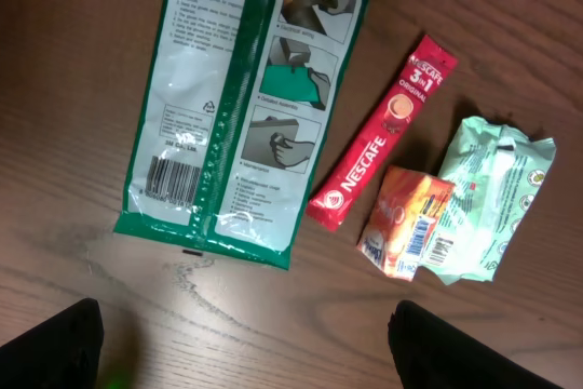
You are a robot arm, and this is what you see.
### What direction, left or right, puts the gripper in line with the green packet at pixel <496, 165>?
right

### How far does the TCP still need to travel forward to reach the level of the green packet at pixel <496, 165>?
17.2 centimetres

### In the direction the gripper is pointing, how far off is the barcode at pixel <172, 176>?
16.4 centimetres

### Along the gripper's forward direction, how far do the fingertips have left to the orange packet at pixel <415, 195>?
13.8 centimetres

### What's the sideways correction so the jaws line up with the barcode at pixel <172, 176>?
left by 5.1 centimetres

